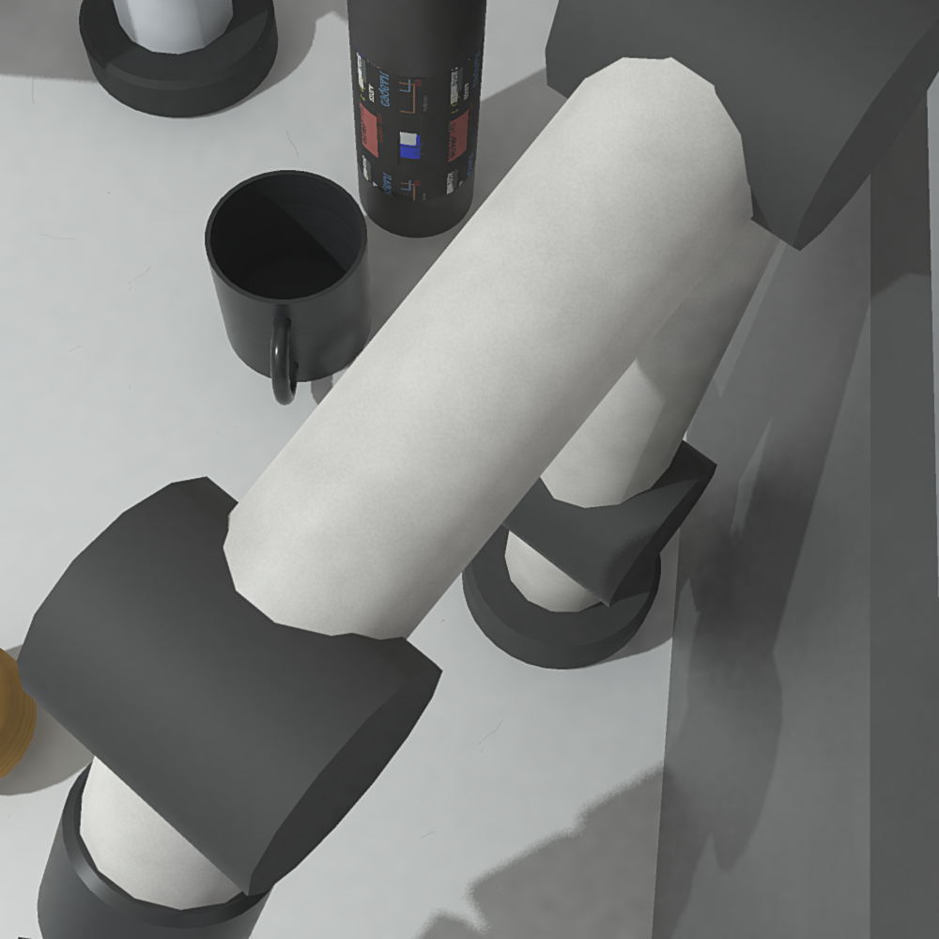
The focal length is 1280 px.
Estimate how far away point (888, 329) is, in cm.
40.9
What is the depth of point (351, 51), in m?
0.714
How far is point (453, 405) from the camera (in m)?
0.347
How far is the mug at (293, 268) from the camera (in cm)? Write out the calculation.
Physical size ≈ 12.5 cm
Endpoints: (269, 172), (321, 378)
Apparent size = √((321 - 269)² + (378 - 172)²) = 212 px
Depth = focal length · physical size / apparent size = 1280 · 12.5 / 212 = 75.5 cm
